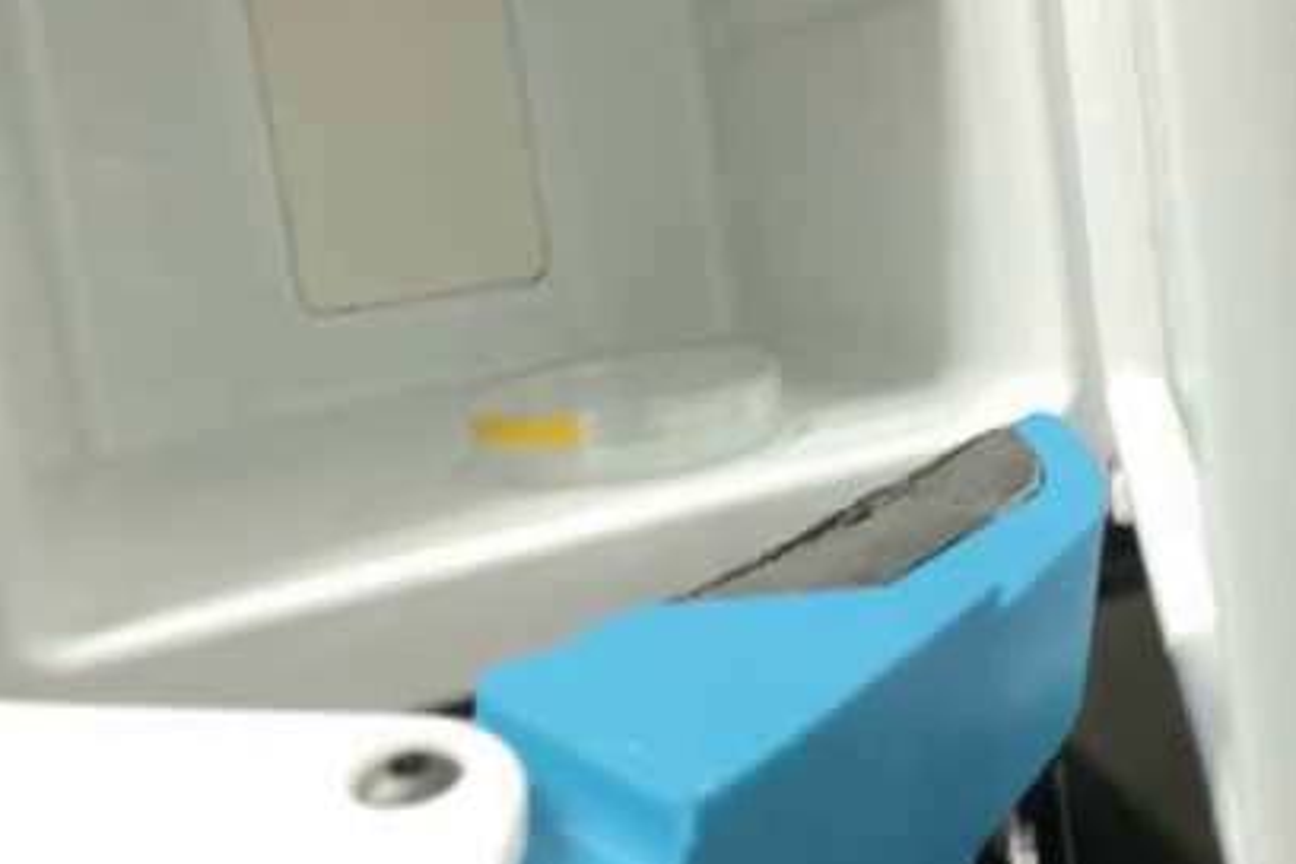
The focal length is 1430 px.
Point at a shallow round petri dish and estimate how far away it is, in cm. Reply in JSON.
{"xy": [662, 411], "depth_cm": 37.4}
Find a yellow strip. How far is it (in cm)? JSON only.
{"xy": [516, 433], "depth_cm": 38.0}
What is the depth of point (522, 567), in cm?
32.9
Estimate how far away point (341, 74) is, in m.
0.57
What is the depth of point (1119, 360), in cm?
38.6
